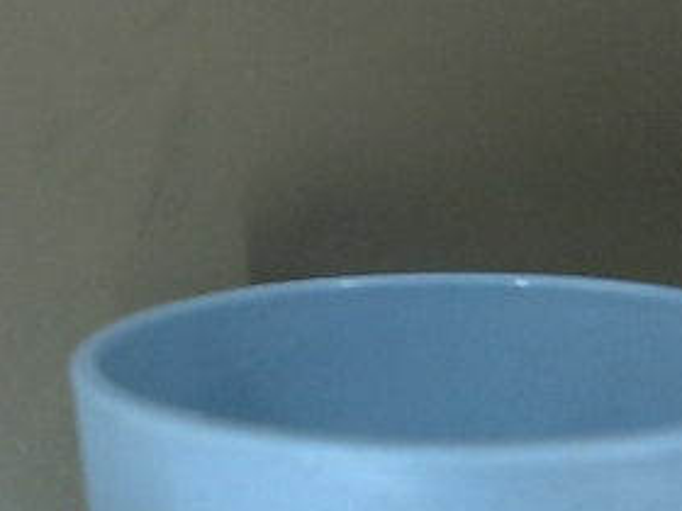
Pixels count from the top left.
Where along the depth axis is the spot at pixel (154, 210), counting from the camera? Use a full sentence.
The spot at pixel (154, 210) has a depth from the camera of 15.9 centimetres.
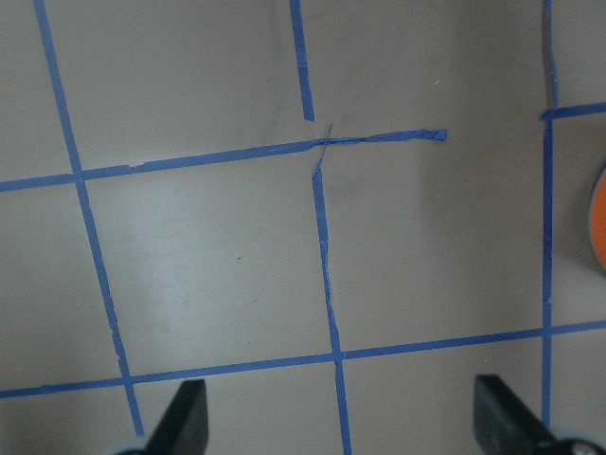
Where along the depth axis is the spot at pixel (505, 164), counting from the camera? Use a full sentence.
The spot at pixel (505, 164) has a depth from the camera of 44.9 centimetres.
